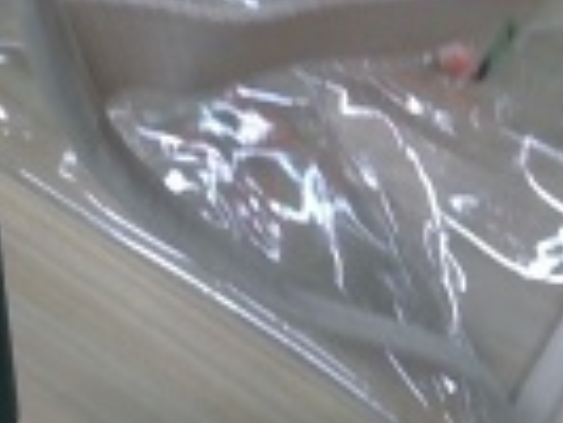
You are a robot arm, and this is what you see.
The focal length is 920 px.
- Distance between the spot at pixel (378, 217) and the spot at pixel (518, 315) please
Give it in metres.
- Approximately 0.050 m.
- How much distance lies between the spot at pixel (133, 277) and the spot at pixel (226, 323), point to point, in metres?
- I'd say 0.031 m.
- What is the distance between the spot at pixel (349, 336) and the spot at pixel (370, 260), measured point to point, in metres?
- Just about 0.024 m.
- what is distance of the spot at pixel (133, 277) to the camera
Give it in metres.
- Roughly 0.268 m from the viewpoint.
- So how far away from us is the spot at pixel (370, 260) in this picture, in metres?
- The camera is 0.267 m from the spot at pixel (370, 260).
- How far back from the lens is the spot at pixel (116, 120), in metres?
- Depth: 0.293 m.
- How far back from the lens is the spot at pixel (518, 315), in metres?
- 0.257 m or so.
